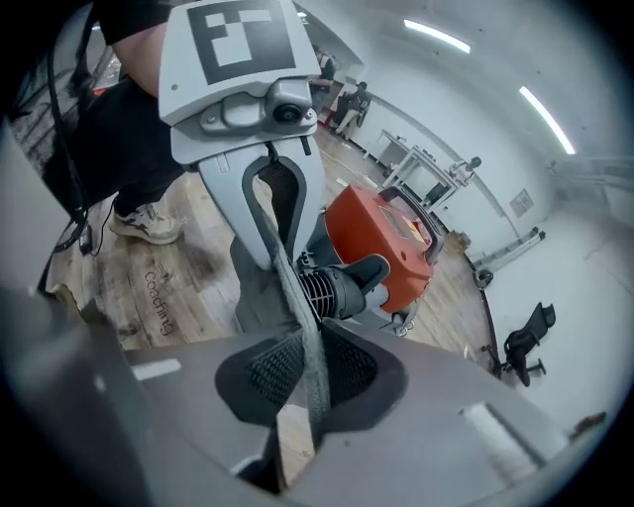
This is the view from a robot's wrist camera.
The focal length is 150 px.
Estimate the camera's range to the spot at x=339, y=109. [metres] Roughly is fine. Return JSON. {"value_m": 3.1}
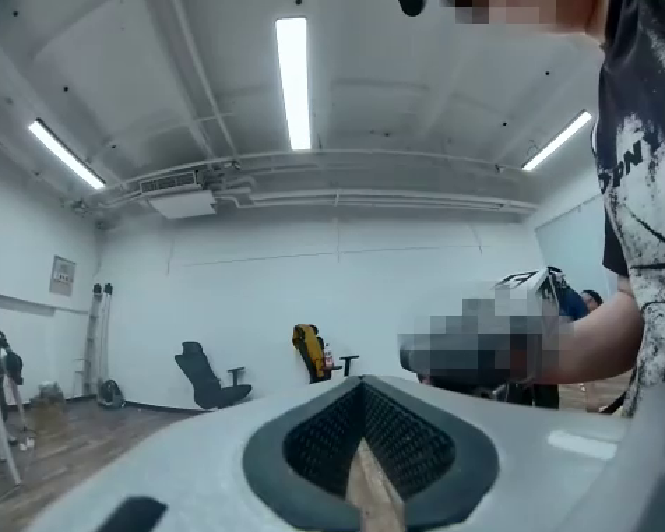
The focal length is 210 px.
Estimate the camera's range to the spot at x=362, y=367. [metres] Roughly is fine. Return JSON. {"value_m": 2.6}
